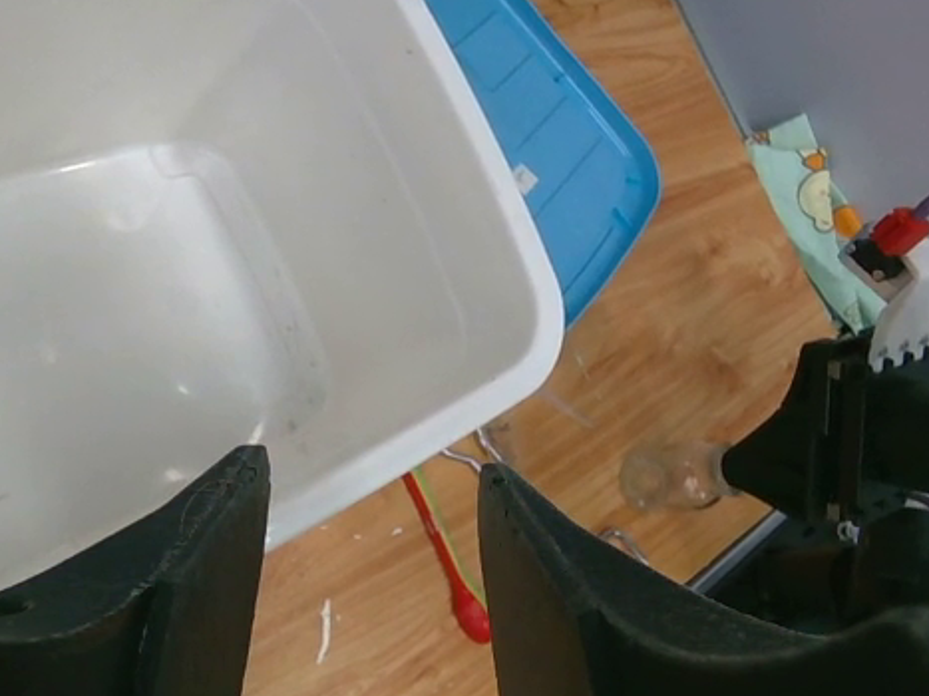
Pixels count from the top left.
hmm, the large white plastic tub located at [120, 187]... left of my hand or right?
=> Left.
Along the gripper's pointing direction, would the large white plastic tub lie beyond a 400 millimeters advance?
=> No.
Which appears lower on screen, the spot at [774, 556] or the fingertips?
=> The spot at [774, 556].
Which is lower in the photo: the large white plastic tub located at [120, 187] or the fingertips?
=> The fingertips.
